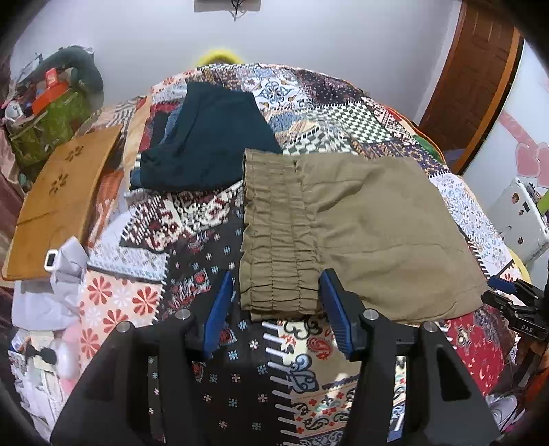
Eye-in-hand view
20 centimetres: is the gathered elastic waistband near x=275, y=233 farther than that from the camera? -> No.
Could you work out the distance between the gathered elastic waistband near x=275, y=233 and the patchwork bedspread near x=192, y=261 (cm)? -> 10.7
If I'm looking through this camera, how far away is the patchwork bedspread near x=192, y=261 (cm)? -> 20.4
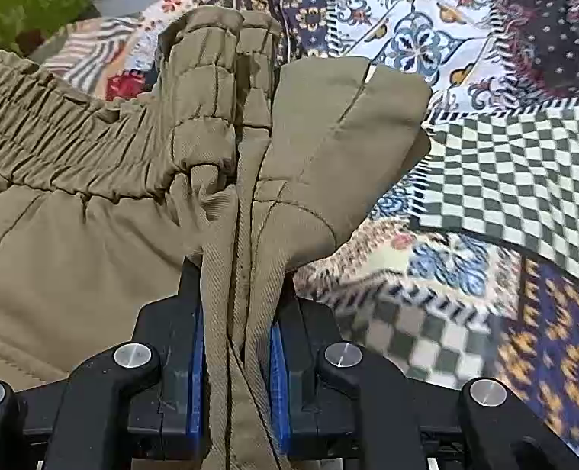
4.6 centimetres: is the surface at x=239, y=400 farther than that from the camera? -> Yes.
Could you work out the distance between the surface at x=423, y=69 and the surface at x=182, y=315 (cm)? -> 45.0
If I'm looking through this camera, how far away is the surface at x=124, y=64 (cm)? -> 57.1
